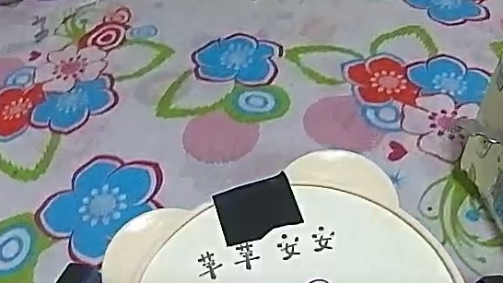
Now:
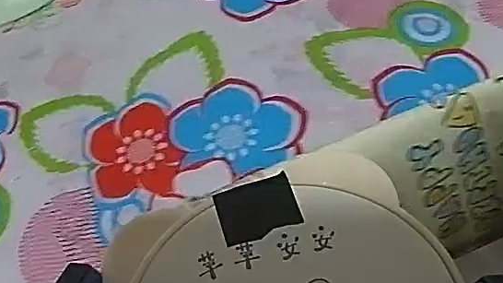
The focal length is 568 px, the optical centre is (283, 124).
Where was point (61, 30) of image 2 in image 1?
[304, 6]
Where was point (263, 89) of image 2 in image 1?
[467, 63]
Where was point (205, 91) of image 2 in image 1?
[428, 58]
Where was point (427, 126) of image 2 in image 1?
out of view
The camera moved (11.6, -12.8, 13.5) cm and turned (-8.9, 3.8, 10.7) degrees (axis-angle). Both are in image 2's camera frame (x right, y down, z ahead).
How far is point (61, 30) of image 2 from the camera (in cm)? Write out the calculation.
Match in image 1: (304, 6)
Lens distortion: too large to triangulate
Depth by eye ≈ 38.4 cm
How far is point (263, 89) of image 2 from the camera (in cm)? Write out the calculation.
Match in image 1: (467, 63)
Lens distortion: too large to triangulate
Depth by eye ≈ 31.7 cm
